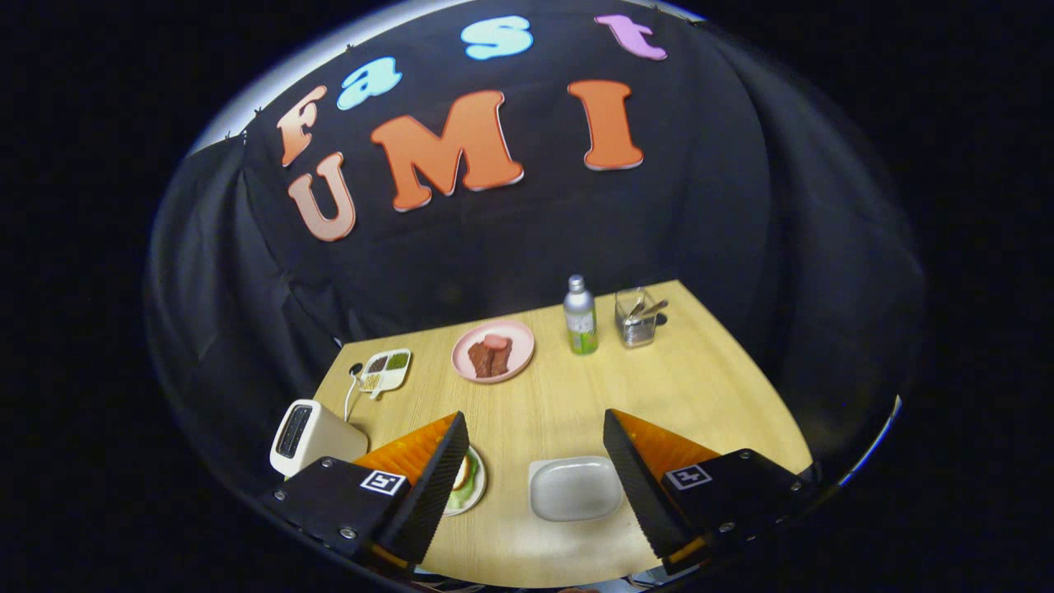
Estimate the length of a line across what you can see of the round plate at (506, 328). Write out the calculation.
Actual size ≈ 21.0 cm
Edges: (453, 365), (533, 338)
Apparent size = √((533 - 453)² + (365 - 338)²) = 84 px
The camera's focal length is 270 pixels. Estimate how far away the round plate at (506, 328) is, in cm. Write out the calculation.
Depth = focal length · actual size / apparent size = 270 · 21.0 / 84 = 67.5 cm
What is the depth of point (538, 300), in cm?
83.2
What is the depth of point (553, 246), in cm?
72.8
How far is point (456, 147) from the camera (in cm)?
56.5
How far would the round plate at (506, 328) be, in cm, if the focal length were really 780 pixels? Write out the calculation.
Depth = focal length · actual size / apparent size = 780 · 21.0 / 84 = 195.0 cm
